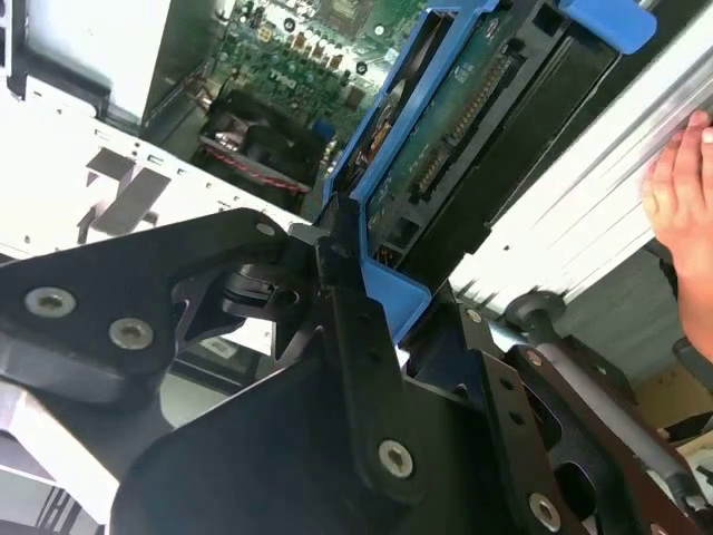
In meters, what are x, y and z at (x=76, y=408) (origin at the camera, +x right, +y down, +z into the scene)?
(-0.040, 0.021, 0.063)

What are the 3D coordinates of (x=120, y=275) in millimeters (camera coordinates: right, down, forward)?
(-40, 2, 75)

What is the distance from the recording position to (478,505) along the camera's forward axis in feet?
0.227

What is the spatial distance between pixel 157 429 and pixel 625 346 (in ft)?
7.396

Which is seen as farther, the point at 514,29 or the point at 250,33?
the point at 250,33

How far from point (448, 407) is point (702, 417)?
226.6cm

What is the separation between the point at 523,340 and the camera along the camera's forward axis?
0.644m

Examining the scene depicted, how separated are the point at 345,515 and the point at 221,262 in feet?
0.178

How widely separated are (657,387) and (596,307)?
1.859 feet

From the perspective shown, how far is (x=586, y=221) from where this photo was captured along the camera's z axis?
531 mm

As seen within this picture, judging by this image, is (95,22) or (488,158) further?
(95,22)

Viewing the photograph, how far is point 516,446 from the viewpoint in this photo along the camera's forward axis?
7.8 centimetres

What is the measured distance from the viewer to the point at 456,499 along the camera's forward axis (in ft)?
0.224

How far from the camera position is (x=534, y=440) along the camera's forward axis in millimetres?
81

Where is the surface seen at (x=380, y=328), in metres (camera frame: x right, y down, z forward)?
(0.005, 0.012, 0.088)

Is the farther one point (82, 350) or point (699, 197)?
point (699, 197)

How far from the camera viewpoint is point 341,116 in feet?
1.462

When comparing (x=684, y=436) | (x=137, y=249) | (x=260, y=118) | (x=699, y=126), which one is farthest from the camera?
(x=684, y=436)

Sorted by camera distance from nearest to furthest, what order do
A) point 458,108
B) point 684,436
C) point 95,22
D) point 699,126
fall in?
point 458,108 → point 95,22 → point 699,126 → point 684,436

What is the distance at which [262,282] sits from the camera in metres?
0.105

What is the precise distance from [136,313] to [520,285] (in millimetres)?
598

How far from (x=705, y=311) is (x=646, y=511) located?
1.986ft

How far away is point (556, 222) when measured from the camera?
535 millimetres
